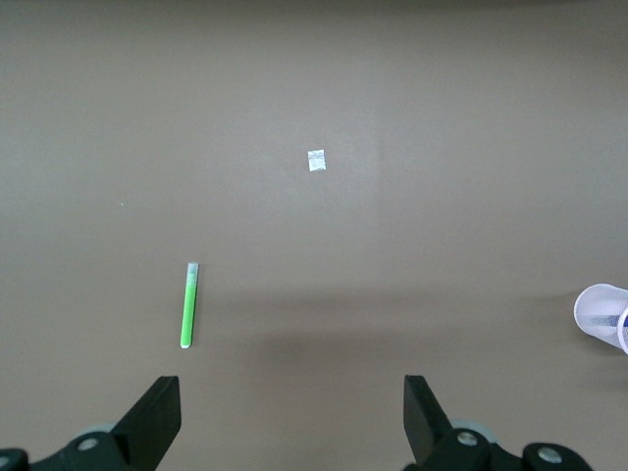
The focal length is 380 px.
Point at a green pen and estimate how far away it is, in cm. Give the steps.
Location: (188, 305)
Edges: (185, 348), (193, 262)
Apparent span = √((193 - 185)² + (348 - 262)²) = 86 px
Physical span ≈ 13.4 cm
Distance from the camera = focal length · physical span / apparent span = 380 · 13.4 / 86 = 59.2 cm
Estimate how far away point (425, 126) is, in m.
0.562
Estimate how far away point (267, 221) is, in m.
0.577
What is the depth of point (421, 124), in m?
0.562
